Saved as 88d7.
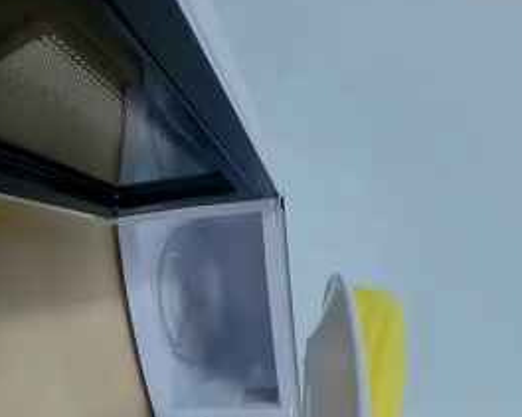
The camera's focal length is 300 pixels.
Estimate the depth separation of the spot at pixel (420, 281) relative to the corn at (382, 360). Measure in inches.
~27.9 inches.

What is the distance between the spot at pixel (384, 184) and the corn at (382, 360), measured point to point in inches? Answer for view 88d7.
~32.4 inches.

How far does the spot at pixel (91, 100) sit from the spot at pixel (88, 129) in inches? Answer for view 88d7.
~1.5 inches.

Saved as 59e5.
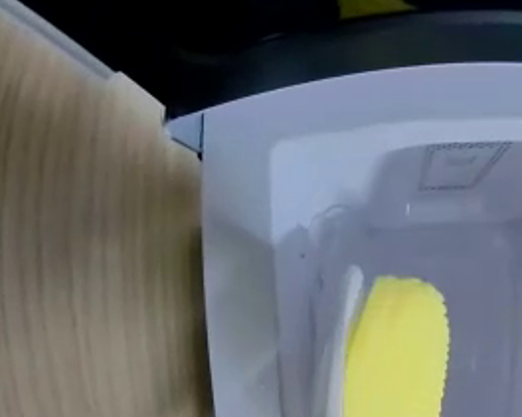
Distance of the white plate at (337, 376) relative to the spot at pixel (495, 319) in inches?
~9.6 inches.

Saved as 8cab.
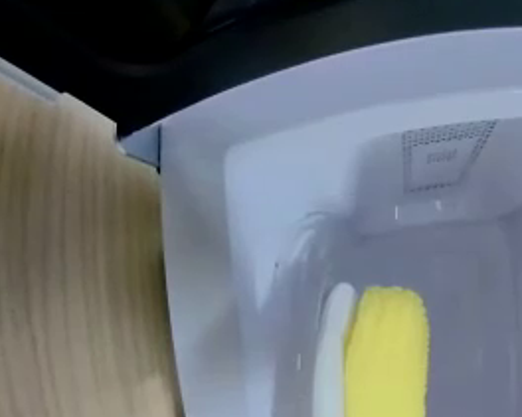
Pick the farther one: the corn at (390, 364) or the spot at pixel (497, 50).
The corn at (390, 364).

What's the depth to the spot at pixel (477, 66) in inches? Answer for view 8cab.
~2.8 inches.

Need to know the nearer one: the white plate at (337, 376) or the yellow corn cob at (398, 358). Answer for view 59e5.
The white plate.

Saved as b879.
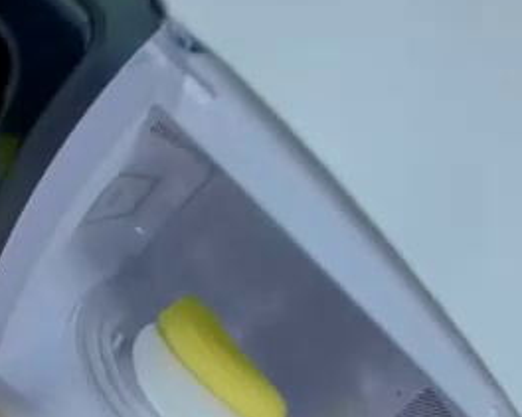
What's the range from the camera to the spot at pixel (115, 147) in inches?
~4.9 inches.

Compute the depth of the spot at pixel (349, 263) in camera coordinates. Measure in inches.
~5.0 inches.

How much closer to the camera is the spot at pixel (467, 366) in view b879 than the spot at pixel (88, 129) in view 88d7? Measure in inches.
2.2 inches.

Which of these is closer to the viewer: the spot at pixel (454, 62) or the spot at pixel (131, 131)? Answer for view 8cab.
The spot at pixel (454, 62).

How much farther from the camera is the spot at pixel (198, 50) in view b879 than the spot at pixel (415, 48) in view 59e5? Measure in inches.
1.6 inches.

